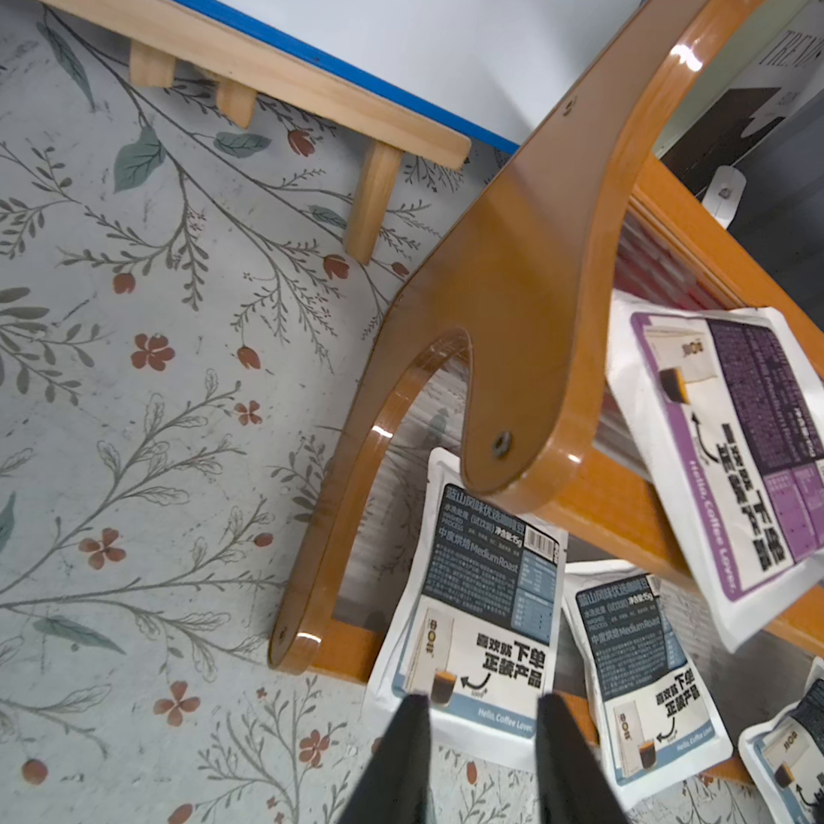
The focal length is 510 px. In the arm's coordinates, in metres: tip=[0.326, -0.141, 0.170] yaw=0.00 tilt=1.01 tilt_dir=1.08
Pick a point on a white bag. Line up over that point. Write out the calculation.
White bag: pixel (718, 392)
Spot straight below the gripper: (256, 678)
Gap right in the image ≈ 0.083 m
Gap up in the image ≈ 0.082 m
Image right, in the arm's axes = (cos(yaw), sin(yaw)) = (cos(0.00), sin(0.00)) = (1.000, 0.000)
Image up, in the arm's axes = (-sin(yaw), cos(yaw)) = (0.000, 1.000)
Move = gap right × image right + gap up × image up = 0.083 × (1.000, 0.000) + 0.082 × (0.000, 1.000) = (0.083, 0.082) m
Target = tip + move = (0.326, -0.141) + (0.083, 0.082) = (0.409, -0.059) m
Length of the move = √(0.083² + 0.082²) = 0.117 m
Lined up already (within 0.02 m)? 0.117 ≥ 0.02, so no
